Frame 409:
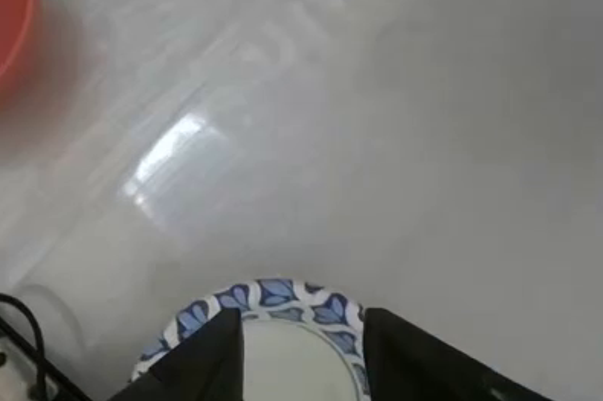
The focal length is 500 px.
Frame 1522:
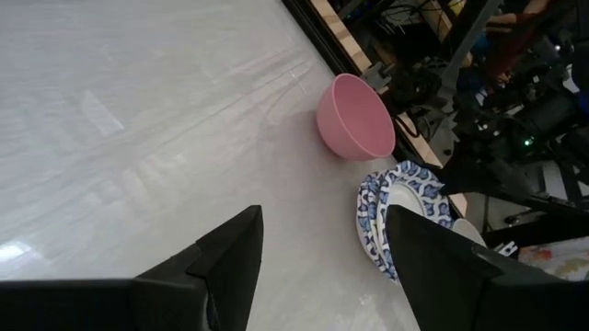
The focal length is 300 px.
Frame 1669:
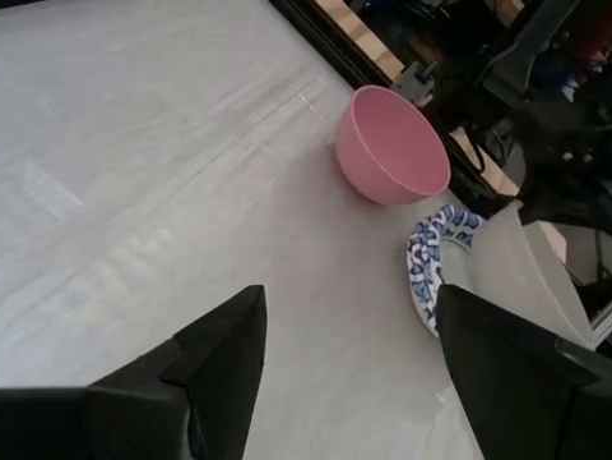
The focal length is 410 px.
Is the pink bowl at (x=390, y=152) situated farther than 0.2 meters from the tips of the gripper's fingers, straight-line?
yes
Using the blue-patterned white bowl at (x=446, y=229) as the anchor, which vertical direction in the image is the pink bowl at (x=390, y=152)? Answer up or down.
up
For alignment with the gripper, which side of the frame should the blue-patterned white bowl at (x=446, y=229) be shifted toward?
left
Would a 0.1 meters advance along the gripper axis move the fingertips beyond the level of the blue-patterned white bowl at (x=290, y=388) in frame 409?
no
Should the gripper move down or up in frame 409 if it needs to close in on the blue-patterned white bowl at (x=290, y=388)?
down
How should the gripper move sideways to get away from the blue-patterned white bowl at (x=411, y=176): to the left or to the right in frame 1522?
left
